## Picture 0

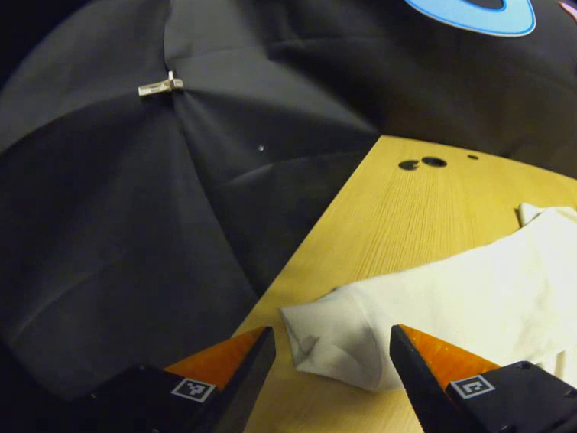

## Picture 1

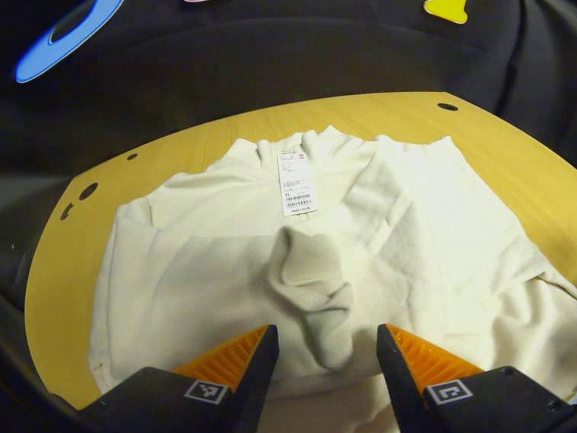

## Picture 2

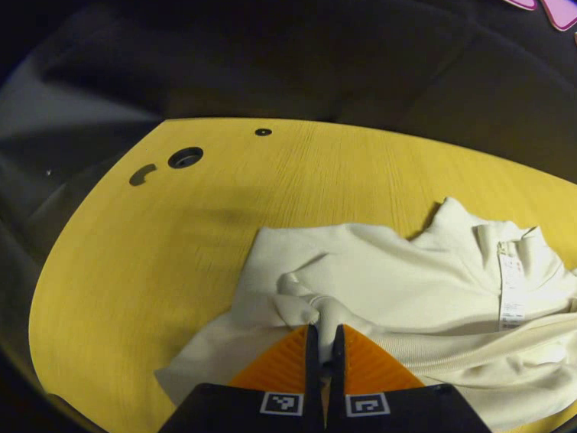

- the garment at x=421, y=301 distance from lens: 15.8 cm
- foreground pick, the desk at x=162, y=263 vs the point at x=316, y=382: the point at x=316, y=382
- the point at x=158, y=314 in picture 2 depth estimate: 16.9 cm
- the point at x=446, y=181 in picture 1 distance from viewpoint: 23.3 cm
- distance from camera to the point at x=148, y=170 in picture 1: 37.9 cm
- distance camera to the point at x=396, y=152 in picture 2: 31.6 cm
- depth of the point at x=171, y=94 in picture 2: 33.0 cm
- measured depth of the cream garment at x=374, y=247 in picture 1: 17.9 cm
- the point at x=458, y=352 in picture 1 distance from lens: 10.3 cm
